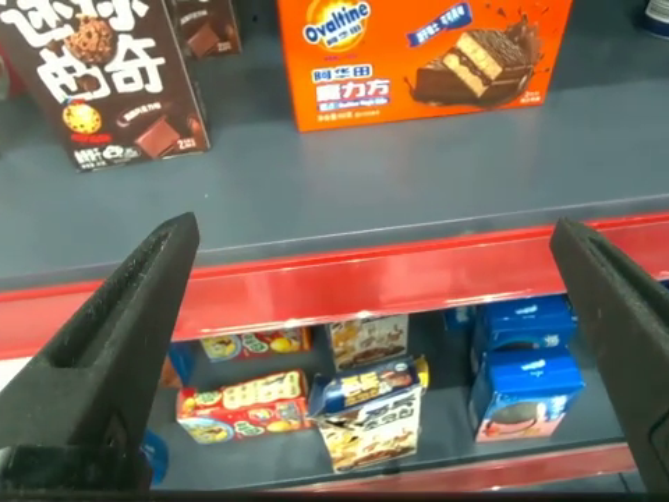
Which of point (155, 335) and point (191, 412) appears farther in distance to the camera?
point (191, 412)

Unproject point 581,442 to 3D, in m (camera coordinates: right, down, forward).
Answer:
(0.311, 0.240, 0.574)

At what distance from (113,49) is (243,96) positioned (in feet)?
0.393

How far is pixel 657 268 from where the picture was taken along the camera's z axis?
0.875 ft

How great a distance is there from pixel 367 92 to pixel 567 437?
1.684 ft

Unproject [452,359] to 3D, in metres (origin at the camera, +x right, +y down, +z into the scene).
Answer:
(0.167, 0.151, 0.648)

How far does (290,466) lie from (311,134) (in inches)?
17.35

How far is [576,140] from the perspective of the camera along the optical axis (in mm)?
301

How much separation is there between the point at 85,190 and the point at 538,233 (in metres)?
0.273

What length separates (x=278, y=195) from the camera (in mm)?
278

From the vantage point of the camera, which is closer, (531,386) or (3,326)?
(3,326)

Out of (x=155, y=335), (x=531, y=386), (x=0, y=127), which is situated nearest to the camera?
(x=155, y=335)

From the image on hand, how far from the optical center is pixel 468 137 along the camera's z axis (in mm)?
308

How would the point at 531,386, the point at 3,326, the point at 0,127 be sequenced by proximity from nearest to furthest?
the point at 3,326
the point at 0,127
the point at 531,386

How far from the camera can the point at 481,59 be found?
0.976 ft

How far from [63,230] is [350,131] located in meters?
0.189

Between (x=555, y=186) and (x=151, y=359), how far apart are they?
0.819 ft

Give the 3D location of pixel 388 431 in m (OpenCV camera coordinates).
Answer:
(0.061, 0.199, 0.513)

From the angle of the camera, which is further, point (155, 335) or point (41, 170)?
point (41, 170)

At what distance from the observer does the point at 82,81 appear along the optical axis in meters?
0.264

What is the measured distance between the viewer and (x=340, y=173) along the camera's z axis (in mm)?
289

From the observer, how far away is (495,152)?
29.5 centimetres

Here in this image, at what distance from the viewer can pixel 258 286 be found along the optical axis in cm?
24.4
